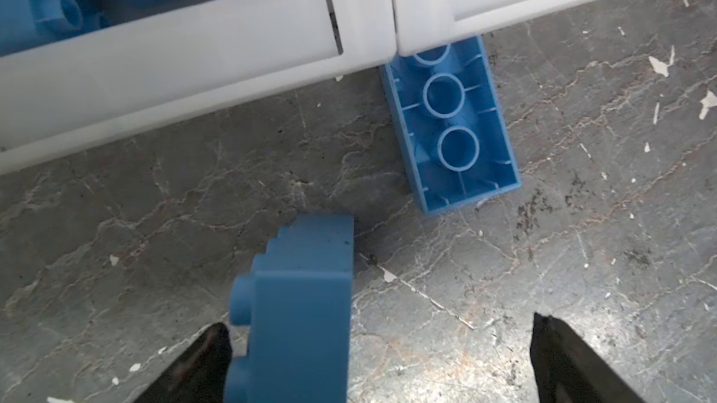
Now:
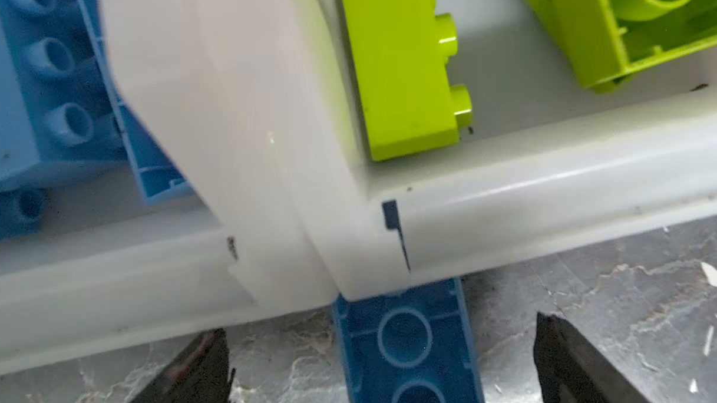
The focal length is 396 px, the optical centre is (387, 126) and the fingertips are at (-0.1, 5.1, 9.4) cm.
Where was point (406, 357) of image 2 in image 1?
[446, 111]
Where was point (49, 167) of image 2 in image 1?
out of view
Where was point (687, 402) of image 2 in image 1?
[643, 159]
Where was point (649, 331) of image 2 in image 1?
[614, 109]
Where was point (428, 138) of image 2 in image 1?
out of view
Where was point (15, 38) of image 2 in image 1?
out of view
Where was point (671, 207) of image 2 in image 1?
out of view
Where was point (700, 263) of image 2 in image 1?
[648, 57]
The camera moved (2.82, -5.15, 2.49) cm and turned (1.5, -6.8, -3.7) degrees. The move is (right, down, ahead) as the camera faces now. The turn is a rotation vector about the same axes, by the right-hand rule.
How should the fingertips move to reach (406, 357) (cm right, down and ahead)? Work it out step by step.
Match in image 1: (446, 111)
Lens distortion: small
Without the rotation = (446, 111) rotated by (-1.5, 6.8, 3.7) degrees = (496, 127)
Disparity in y = 127 - 357 = -230 px
Pixels from centre = 127 - 126 = 1 px
Depth = (focal length × move down - pixels from centre × move ahead) / disparity = (396 × (-5.15) - 1 × 2.49) / (-230) = (-2039.4 - 2.49) / (-230) = -2041.89 / (-230) = 8.9 cm
Right of the camera ≈ 0.4 cm
Down from the camera ≈ 4.9 cm
From the fingertips = (right, down, depth) - fingertips = (0.4, 4.9, 8.9) - (-0.1, 5.1, 9.4) = (0.5, -0.2, -0.5) cm
Between the fingers? yes
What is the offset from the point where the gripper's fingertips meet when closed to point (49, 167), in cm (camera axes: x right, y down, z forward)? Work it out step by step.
Match in image 1: out of view, so can't triangulate
Depth by eye ≈ 9.5 cm
Right of the camera = (x - centre x) × depth / focal length = (49 - 387) × 9.5 / 396 = -8.1 cm
Down from the camera = (y - centre y) × depth / focal length = (167 - 126) × 9.5 / 396 = 1.0 cm
From the fingertips = (right, down, depth) - fingertips = (-8.1, 1.0, 9.5) - (-0.1, 5.1, 9.4) = (-8.0, -4.1, 0.1) cm
Between the fingers? no
